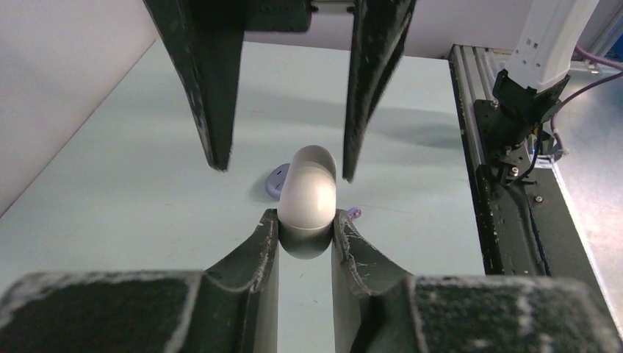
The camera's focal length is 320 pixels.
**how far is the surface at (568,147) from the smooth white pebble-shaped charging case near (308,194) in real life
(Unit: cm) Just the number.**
63.0

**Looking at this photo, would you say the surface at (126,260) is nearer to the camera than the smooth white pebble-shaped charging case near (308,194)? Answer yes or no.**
no

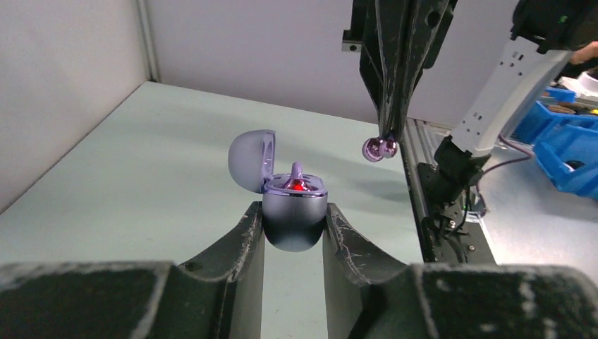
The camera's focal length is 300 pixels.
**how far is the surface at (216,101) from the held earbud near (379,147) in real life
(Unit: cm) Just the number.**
68.2

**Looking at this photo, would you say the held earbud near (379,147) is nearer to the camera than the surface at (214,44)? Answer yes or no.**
yes

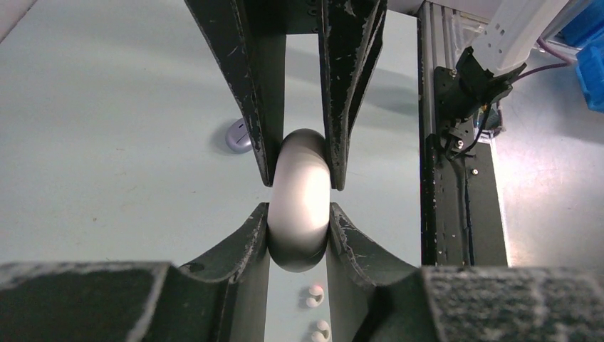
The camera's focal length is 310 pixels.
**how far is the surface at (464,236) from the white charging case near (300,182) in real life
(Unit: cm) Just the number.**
44.7

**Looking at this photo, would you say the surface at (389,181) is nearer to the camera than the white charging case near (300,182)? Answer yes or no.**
no

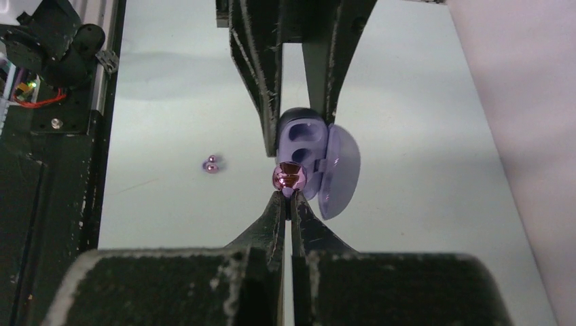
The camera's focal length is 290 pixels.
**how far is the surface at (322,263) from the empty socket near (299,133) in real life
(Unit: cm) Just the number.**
13.4

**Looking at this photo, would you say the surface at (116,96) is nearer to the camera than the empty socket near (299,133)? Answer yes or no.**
no

